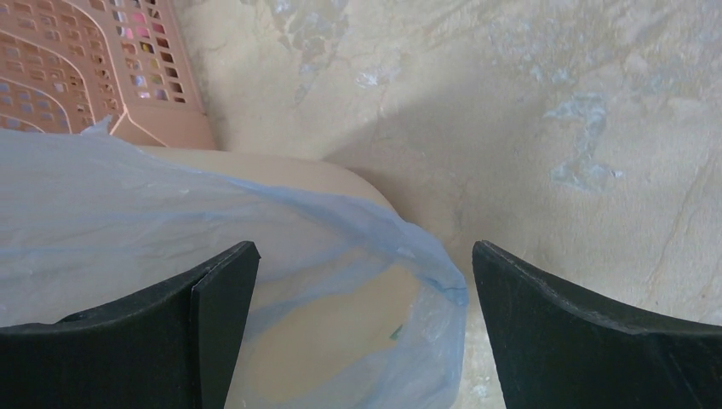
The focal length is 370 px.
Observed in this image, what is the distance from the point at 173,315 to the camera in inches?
3.36

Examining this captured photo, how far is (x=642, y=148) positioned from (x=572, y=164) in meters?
0.035

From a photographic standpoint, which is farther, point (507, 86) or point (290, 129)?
point (290, 129)

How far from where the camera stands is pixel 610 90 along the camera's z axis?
0.206 metres

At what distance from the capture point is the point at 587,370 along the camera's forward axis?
72mm

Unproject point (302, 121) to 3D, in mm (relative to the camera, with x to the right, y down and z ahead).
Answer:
(-62, -84, 350)

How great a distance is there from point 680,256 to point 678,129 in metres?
0.067

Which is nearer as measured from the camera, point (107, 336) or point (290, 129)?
point (107, 336)

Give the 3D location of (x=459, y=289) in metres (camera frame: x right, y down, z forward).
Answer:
(0.067, 0.058, 0.271)

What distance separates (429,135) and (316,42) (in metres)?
0.145

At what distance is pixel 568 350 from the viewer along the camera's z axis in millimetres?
79

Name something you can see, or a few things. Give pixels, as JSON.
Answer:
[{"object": "bin wall", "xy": [281, 170]}]

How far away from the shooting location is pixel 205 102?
44.1 cm

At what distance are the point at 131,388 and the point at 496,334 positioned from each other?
10.3 centimetres

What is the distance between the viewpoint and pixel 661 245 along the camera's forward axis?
0.199 meters

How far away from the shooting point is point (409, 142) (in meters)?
0.285

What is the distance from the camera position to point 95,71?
44.7 centimetres

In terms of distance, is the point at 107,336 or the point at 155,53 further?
the point at 155,53
